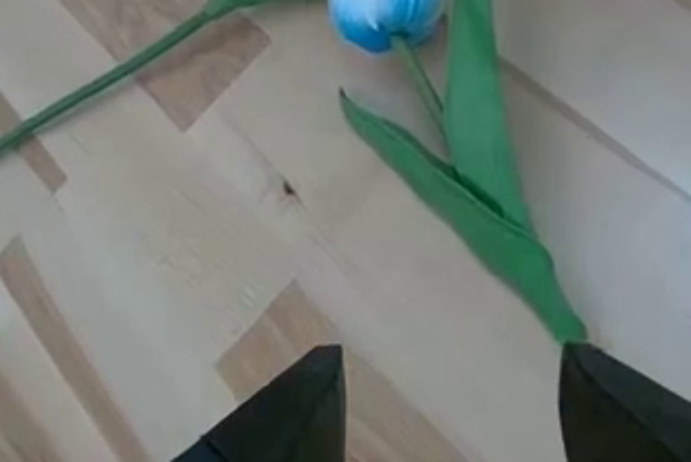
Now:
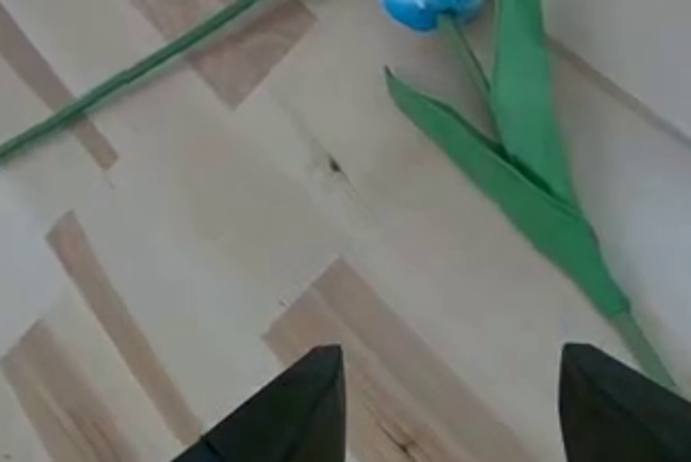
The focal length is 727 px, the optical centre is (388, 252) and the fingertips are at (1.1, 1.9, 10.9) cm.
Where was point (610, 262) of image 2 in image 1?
[565, 287]
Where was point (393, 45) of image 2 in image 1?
[347, 67]
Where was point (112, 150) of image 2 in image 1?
[61, 172]
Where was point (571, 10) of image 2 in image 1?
[524, 32]
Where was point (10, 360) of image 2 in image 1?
out of view
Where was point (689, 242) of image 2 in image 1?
[642, 264]
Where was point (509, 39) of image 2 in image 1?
[462, 60]
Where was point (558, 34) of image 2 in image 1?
[511, 56]
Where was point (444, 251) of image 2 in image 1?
[399, 276]
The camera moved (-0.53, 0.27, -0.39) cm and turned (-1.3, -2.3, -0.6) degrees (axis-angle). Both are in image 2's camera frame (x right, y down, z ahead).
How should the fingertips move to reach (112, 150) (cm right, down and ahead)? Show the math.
In image 1: (61, 172)
Lens distortion: small, but the shift is too small to rely on once the turn is undone
Depth ~ 28.4 cm
Right of the camera = (x - centre x) * depth / focal length = (112 - 388) * 28.4 / 727 = -10.8 cm
Down from the camera = (y - centre y) * depth / focal length = (150 - 252) * 28.4 / 727 = -4.0 cm
Offset = (right, down, depth) - fingertips = (-10.8, -4.0, 28.4) - (1.1, 1.9, 10.9) = (-11.9, -5.9, 17.5) cm
Between the fingers? no
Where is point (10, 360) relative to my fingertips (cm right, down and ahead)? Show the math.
In image 1: out of view, so can't triangulate
Depth ~ 27.5 cm
Right of the camera ~ -14.5 cm
Down from the camera ~ 4.1 cm
Offset = (right, down, depth) - fingertips = (-14.5, 4.1, 27.5) - (1.1, 1.9, 10.9) = (-15.6, 2.2, 16.6) cm
Between the fingers? no
